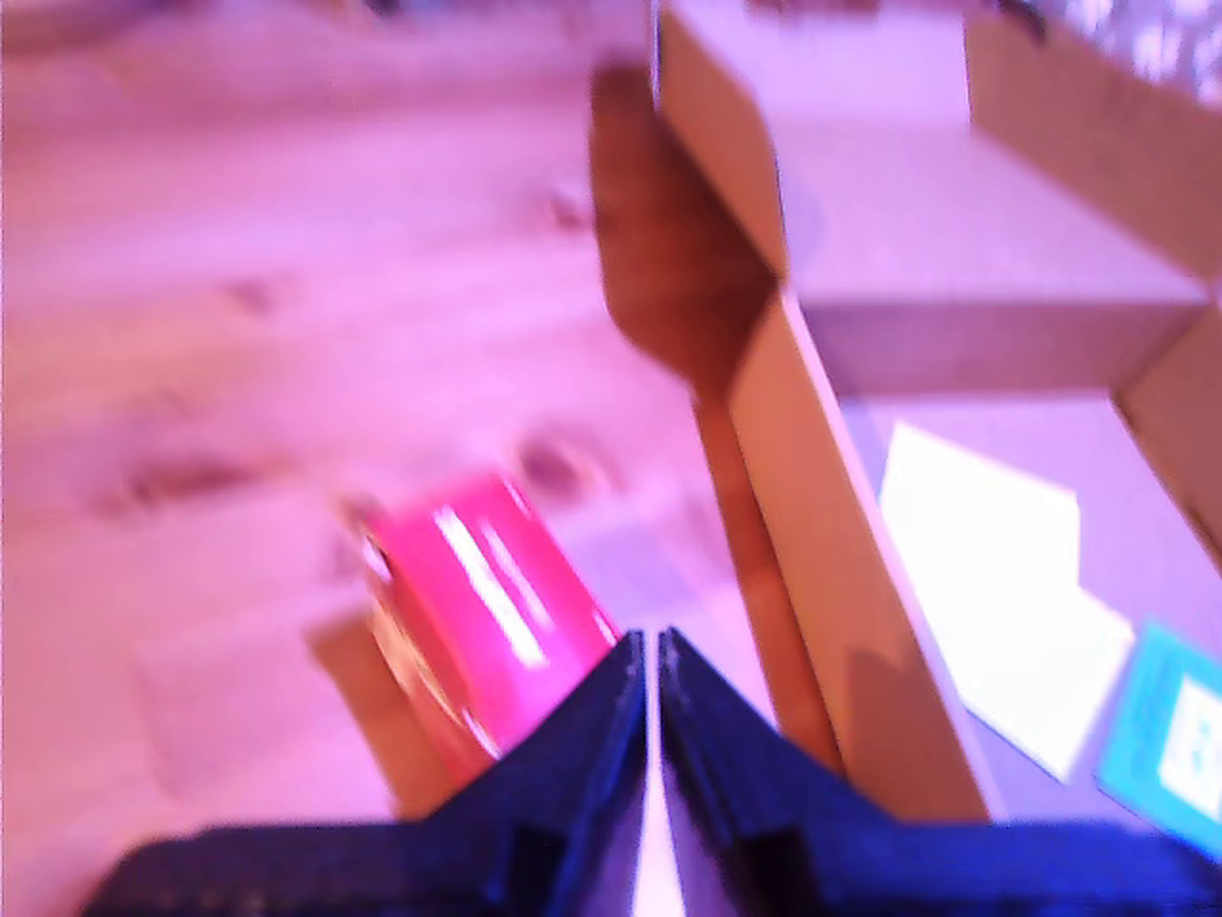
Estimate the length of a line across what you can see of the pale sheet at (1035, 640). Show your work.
Actual span ≈ 12.6 cm
Edge pixels: (954, 446), (1080, 747)
Span in pixels = √((1080 − 954)² + (747 − 446)²) = 326 px
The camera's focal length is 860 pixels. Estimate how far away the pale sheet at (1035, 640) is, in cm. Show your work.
Distance from the camera = focal length × actual span / span in pixels = 860 × 12.6 / 326 = 33.2 cm
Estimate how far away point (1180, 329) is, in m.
0.37
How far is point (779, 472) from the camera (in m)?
0.31
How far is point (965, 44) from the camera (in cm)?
46.1
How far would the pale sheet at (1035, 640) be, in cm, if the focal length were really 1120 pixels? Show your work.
Distance from the camera = focal length × actual span / span in pixels = 1120 × 12.6 / 326 = 43.3 cm
